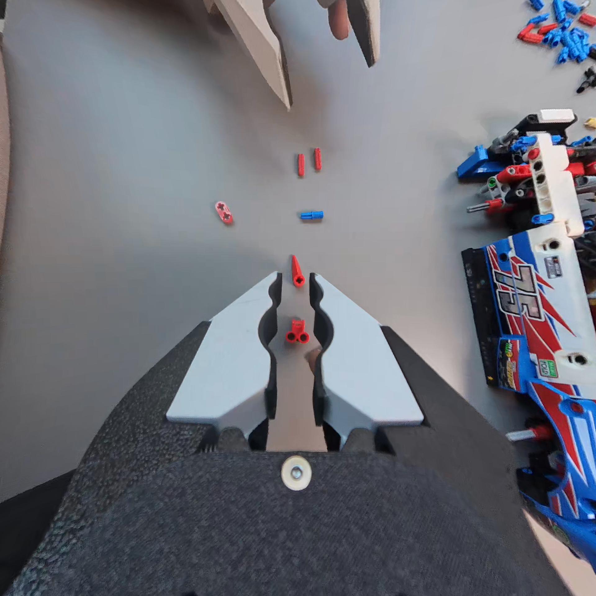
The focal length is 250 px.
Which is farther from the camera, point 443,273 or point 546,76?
point 546,76

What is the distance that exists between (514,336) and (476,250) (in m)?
0.063

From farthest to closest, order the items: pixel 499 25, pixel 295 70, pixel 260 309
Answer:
pixel 499 25 → pixel 295 70 → pixel 260 309

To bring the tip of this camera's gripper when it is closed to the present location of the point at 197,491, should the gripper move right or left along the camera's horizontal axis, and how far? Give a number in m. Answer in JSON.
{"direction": "left", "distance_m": 0.019}

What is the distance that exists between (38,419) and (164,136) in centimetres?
19.8

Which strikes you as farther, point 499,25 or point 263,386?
point 499,25

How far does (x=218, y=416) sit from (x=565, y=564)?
0.261 meters

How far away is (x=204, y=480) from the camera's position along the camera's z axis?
0.159 feet

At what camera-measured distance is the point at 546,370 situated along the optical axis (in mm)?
145

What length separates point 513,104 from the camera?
204 millimetres

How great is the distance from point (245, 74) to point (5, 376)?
25.7 centimetres

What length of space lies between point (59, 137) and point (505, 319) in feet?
1.068

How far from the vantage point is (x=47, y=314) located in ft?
0.512

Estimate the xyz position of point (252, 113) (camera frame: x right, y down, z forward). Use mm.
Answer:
(-34, -136, 184)

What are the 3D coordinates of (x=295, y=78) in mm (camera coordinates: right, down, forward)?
(-2, -167, 191)

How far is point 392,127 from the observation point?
0.192 m

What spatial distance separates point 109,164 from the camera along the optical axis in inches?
6.73

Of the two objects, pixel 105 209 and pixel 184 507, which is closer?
pixel 184 507

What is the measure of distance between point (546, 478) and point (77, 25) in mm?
442

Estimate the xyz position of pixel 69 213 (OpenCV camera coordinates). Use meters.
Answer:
(-0.150, -0.056, 0.165)

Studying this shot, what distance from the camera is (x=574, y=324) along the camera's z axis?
0.443 ft

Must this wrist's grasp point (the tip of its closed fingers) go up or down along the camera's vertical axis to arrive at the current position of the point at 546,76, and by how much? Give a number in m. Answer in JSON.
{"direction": "up", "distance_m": 0.172}

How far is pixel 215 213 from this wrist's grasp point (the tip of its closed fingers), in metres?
0.075

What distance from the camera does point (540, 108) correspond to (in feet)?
0.675

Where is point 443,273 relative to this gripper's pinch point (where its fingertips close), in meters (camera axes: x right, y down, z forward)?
(0.106, -0.004, 0.029)

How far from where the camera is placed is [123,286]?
162 mm

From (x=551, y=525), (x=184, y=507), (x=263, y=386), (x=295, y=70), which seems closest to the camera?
(x=184, y=507)
